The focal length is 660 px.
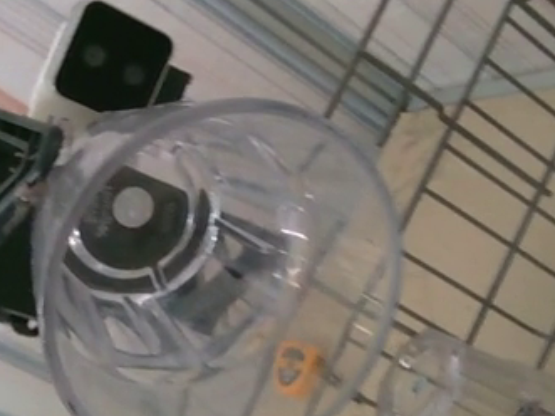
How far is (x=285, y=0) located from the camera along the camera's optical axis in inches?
29.88

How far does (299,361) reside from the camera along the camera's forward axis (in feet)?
0.521

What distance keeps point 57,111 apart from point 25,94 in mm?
459

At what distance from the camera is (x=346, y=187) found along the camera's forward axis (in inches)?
5.84

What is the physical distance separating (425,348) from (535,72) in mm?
384

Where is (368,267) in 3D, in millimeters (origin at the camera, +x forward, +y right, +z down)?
(153, 20, 13)

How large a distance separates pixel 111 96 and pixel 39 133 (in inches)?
3.41

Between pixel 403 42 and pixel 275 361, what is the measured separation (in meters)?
0.638

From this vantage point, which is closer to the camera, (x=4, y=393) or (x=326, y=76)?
(x=4, y=393)

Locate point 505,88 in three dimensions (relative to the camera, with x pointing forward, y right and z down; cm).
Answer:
(68.3, 21.9, -11.7)

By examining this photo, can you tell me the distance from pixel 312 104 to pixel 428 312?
0.325 meters

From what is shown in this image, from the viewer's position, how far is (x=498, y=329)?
1.724 feet

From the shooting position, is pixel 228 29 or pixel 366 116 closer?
pixel 228 29

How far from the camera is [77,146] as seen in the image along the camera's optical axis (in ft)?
0.537

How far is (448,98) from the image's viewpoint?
760 mm

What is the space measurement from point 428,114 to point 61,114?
564 mm

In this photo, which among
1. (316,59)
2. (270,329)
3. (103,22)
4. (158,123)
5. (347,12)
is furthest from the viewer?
(316,59)

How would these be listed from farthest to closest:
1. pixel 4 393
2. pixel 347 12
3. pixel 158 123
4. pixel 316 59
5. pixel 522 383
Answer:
pixel 316 59, pixel 347 12, pixel 4 393, pixel 522 383, pixel 158 123

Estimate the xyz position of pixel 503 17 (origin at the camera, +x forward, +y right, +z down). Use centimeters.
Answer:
(42.9, 13.7, -11.7)

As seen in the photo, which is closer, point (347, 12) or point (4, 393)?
point (4, 393)

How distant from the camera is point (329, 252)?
0.159 meters

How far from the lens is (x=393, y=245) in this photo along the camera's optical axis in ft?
0.486

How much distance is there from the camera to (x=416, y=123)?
771 mm
